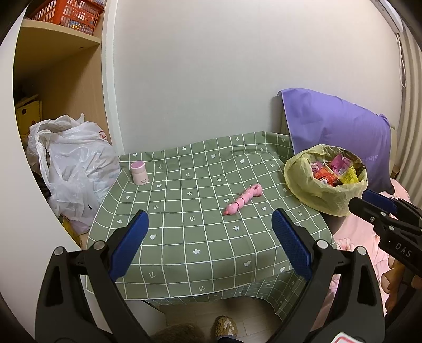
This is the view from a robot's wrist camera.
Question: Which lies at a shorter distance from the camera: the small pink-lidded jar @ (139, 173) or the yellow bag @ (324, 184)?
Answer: The yellow bag is nearer the lens.

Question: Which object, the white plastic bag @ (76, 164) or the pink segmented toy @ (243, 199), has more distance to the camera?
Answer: That's the pink segmented toy.

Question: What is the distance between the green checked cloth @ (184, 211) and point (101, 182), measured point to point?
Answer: Approximately 23.8 cm.

